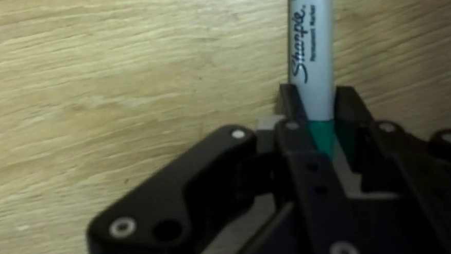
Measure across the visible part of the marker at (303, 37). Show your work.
True size ≈ 1.9 cm
Endpoints: (288, 38), (332, 37)
Apparent size = sqrt((332 - 288)^2 + (38 - 37)^2) = 44 px
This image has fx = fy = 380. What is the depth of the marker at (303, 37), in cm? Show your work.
Depth = focal length * true size / apparent size = 380 * 1.9 / 44 = 16.4 cm
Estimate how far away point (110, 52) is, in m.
0.180
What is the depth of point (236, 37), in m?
0.182
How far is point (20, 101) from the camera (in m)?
0.182
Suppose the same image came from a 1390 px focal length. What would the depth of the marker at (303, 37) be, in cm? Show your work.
Depth = focal length * true size / apparent size = 1390 * 1.9 / 44 = 60.0 cm
